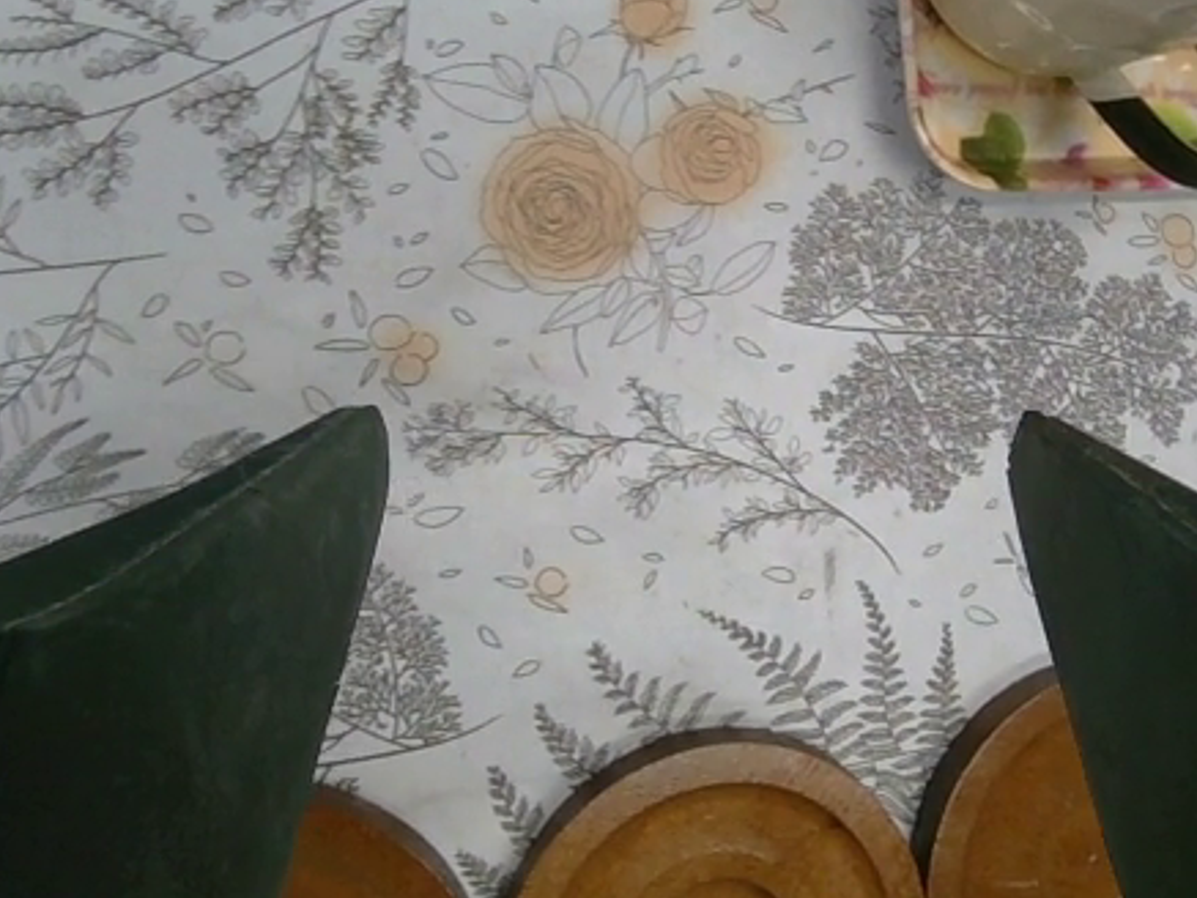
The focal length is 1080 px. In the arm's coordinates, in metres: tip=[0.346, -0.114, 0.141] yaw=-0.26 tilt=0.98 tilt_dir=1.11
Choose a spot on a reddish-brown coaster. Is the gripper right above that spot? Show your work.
Reddish-brown coaster: pixel (727, 841)
Going straight down, the gripper lands at: (566, 420)
Error right in the image ~ 0.041 m
Error up in the image ~ -0.104 m
Image right, in the arm's axes = (cos(yaw), sin(yaw)) = (cos(-0.26), sin(-0.26)) = (0.966, -0.257)
Image up, in the arm's axes = (-sin(yaw), cos(yaw)) = (0.257, 0.966)
Move = error right * image right + error up * image up = 0.041 * (0.966, -0.257) + (-0.104) * (0.257, 0.966) = (0.013, -0.111) m
New position = tip + move = (0.346, -0.114) + (0.013, -0.111) = (0.359, -0.225) m
Length of the move = sqrt(0.013**2 + (-0.111)**2) = 0.112 m
Lined up (within 0.02 m)? 0.112 >= 0.02, so no
